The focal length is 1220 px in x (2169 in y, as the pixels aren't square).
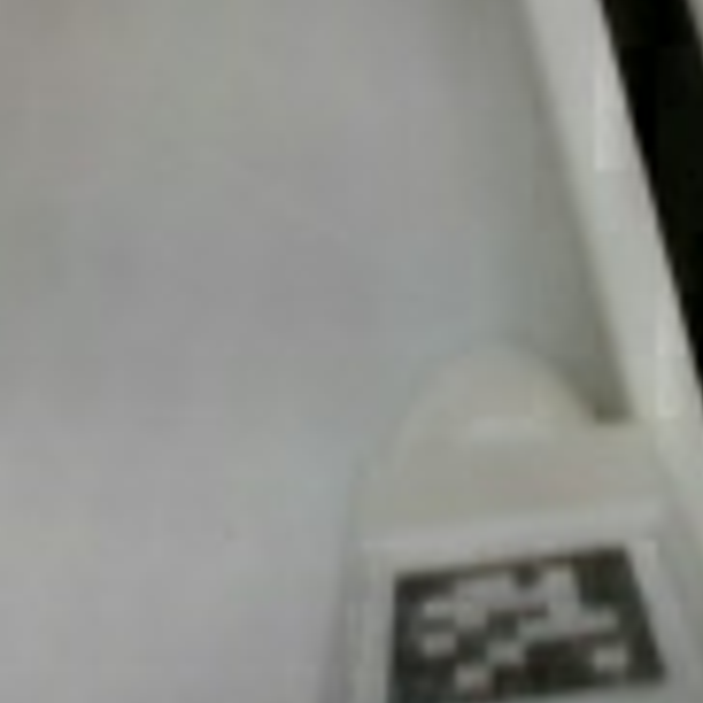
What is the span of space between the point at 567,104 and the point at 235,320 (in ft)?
0.171

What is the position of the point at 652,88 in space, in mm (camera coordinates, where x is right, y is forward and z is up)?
(36, 143, 18)

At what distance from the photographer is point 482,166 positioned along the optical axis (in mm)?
150

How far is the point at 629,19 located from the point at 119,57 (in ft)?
0.205

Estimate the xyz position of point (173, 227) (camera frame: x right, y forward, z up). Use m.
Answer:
(-0.022, 0.156, 0.009)

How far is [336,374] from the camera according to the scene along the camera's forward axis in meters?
0.155

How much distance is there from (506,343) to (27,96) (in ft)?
0.203

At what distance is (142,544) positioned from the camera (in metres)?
0.162

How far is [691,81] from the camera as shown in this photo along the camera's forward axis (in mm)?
142

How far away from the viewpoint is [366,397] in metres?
0.155

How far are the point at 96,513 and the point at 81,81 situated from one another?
3.1 centimetres

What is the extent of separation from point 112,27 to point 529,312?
0.055m

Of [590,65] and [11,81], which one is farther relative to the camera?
[11,81]

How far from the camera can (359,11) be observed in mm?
150

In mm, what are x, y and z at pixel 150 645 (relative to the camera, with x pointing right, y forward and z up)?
(-26, 163, -22)

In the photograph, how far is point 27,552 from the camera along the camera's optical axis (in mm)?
164

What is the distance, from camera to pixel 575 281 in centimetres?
14.9

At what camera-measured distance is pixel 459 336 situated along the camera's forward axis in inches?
5.99

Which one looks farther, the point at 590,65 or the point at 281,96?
the point at 281,96

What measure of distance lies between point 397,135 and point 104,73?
0.037 m
